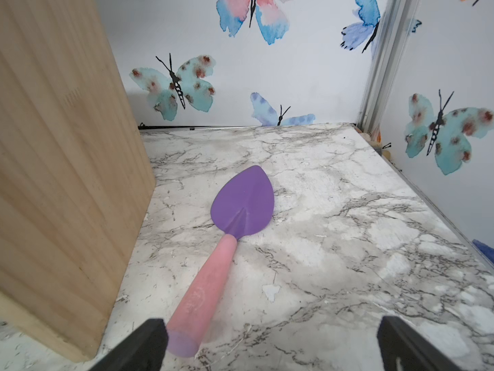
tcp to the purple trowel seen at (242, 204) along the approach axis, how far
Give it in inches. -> 6.9in more.
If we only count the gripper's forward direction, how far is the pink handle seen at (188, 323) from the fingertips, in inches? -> 1.4in from the fingertips.
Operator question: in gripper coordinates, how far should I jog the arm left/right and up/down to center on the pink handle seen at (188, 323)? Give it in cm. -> Go 5.0cm to the left and 4.1cm down.
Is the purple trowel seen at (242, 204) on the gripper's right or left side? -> I'd say left.
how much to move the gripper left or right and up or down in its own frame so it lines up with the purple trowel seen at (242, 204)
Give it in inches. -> It's 1.1in to the left and 1.3in down.
